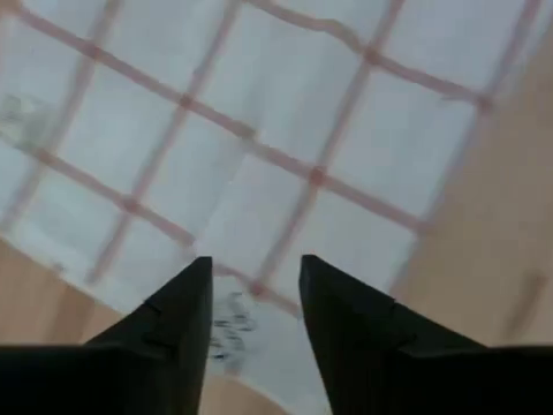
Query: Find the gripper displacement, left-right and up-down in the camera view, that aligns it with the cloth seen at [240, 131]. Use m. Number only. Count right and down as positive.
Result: (-0.003, -0.026)
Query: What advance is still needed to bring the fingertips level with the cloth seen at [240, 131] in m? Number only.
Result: 0.111
